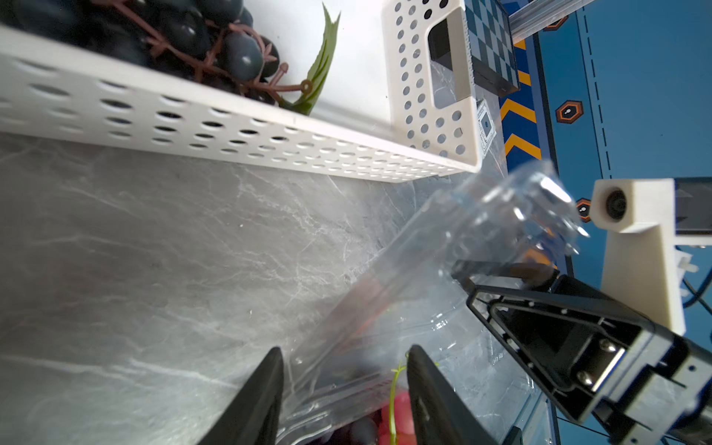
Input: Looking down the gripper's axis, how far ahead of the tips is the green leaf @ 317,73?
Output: About 10 centimeters
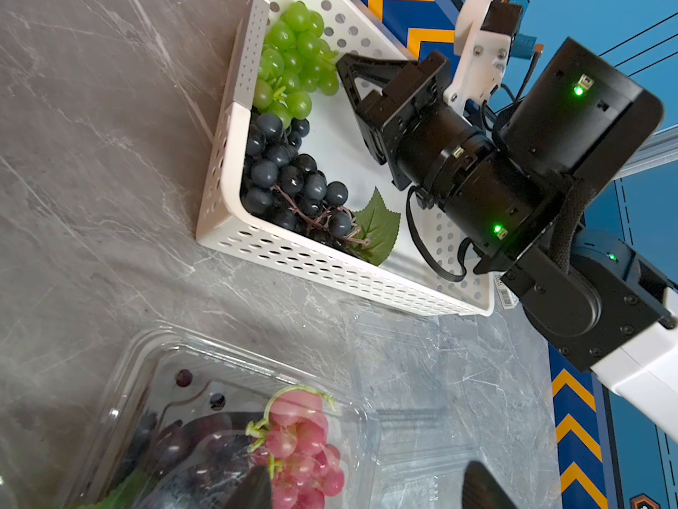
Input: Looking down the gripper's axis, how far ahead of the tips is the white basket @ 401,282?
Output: About 19 centimeters
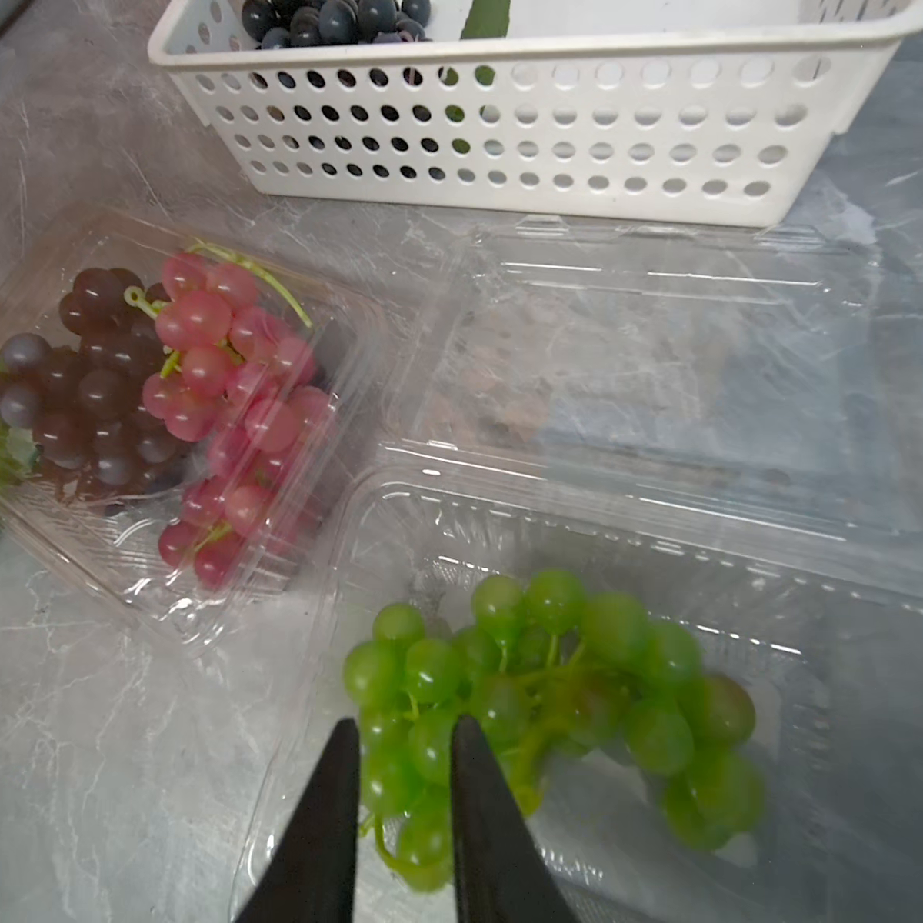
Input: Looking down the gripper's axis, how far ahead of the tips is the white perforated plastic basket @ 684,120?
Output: About 15 centimeters
